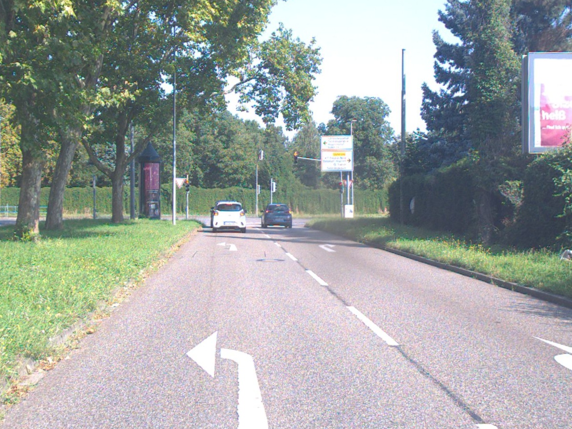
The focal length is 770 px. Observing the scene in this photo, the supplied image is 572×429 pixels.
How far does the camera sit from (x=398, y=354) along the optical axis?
7656mm

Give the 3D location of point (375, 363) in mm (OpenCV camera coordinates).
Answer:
(829, 1318, 7202)

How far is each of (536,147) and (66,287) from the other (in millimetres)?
16515

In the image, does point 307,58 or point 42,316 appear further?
point 307,58

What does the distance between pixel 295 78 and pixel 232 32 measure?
32.5 ft

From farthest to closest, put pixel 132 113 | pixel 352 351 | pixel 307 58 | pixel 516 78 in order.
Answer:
pixel 307 58, pixel 132 113, pixel 516 78, pixel 352 351

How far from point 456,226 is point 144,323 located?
23.2 meters

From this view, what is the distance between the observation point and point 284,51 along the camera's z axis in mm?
43189

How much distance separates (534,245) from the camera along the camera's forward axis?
20.9 meters

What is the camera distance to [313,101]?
4457 centimetres

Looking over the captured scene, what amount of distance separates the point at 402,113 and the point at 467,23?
60.5ft

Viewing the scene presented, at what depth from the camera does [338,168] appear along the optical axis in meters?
53.5

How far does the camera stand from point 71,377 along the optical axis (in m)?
6.26

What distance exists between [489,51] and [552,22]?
3.59 metres

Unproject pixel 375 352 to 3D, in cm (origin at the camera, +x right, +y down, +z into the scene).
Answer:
(89, 131, 776)

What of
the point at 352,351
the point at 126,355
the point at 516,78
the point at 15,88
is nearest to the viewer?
the point at 126,355

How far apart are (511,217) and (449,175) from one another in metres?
7.11

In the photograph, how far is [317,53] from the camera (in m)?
44.4

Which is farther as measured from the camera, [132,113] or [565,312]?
[132,113]

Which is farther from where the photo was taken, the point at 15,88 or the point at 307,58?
the point at 307,58

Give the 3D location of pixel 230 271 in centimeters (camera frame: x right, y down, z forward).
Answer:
(-119, 117, 1652)

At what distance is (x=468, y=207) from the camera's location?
28117 millimetres

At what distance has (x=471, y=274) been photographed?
1700cm
